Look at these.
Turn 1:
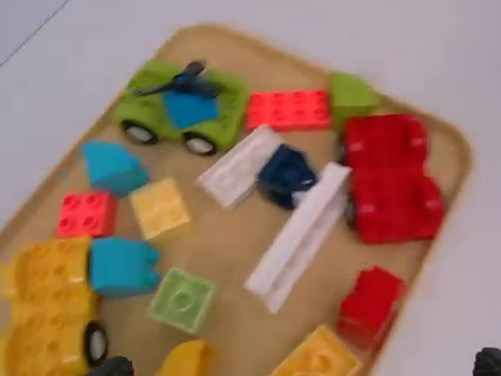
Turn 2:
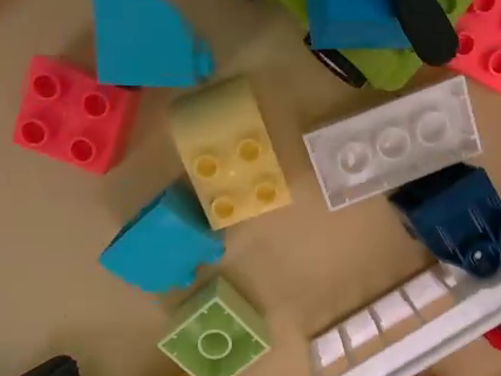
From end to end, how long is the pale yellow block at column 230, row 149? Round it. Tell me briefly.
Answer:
Probably 5 centimeters.
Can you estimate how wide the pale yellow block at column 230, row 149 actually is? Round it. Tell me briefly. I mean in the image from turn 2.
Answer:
3 centimeters
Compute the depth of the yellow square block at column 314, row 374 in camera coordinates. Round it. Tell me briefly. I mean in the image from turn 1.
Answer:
It's 26 centimeters away.
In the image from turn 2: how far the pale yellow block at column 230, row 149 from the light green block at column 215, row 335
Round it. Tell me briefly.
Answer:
They're about 8 centimeters apart.
